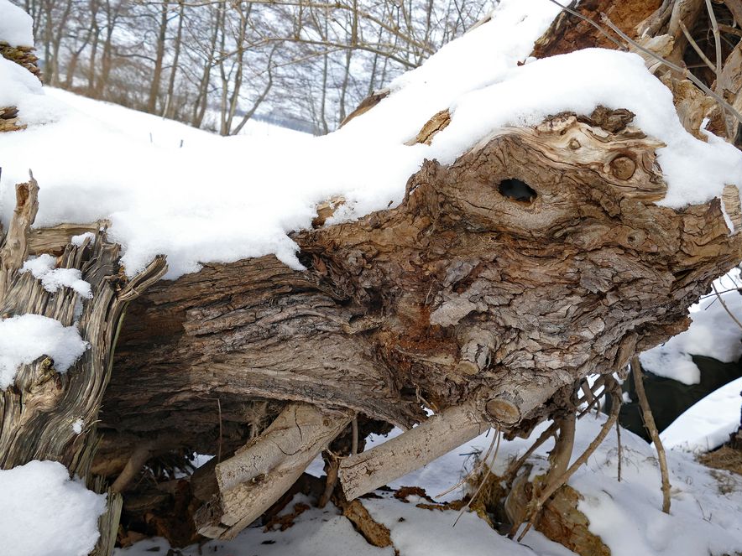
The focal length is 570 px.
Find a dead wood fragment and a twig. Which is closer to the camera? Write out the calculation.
Dead wood fragment: pixel (267, 468), depth ≈ 109.1 cm
Twig: pixel (652, 433), depth ≈ 149.0 cm
Comparison: 109.1 < 149.0
Closer: dead wood fragment
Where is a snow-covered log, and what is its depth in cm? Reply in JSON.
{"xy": [435, 300], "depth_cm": 105.8}
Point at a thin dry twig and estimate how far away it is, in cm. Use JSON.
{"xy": [574, 466], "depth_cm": 134.3}
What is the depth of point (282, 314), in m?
1.105
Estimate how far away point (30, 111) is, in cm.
119.0
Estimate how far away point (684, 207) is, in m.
0.857
